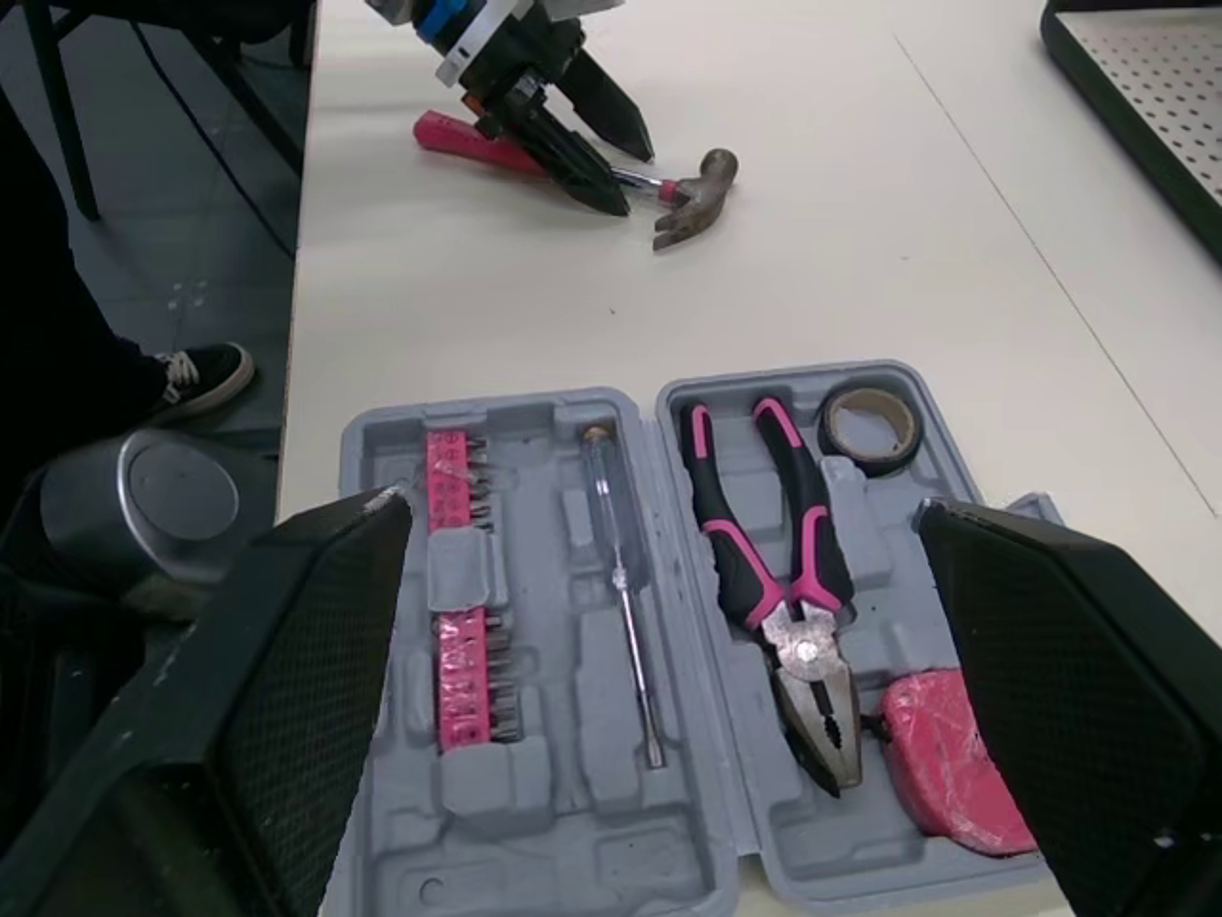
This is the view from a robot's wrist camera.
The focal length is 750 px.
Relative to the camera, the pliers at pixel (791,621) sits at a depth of 270 mm.
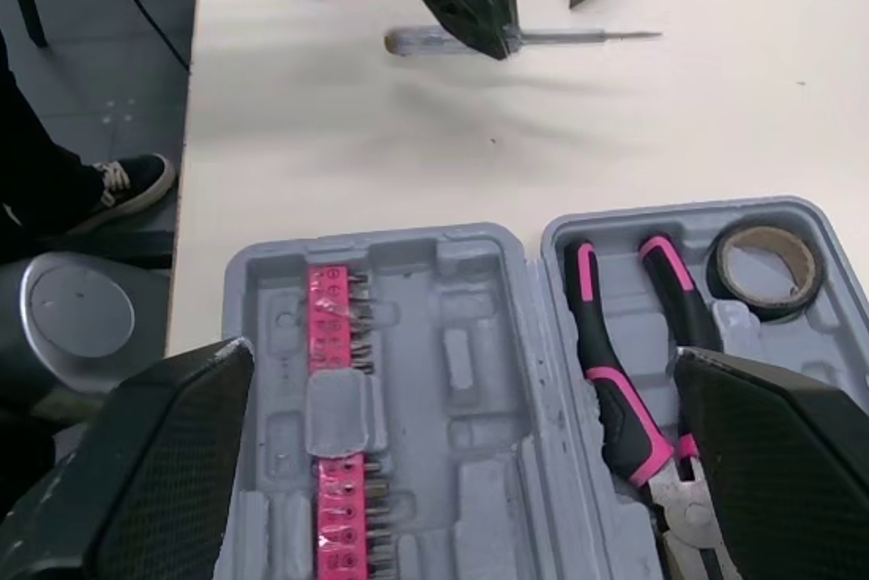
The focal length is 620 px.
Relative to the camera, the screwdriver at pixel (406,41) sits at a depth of 331 mm.
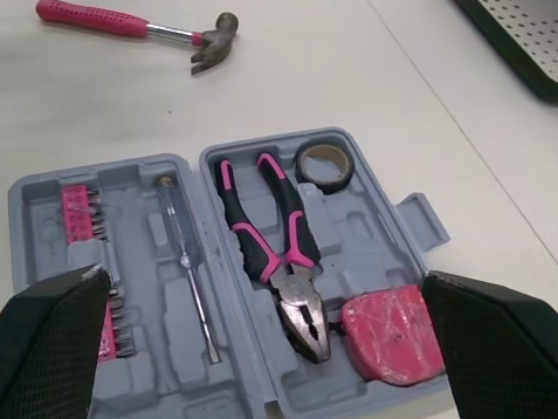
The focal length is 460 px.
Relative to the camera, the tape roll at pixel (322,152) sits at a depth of 349 mm.
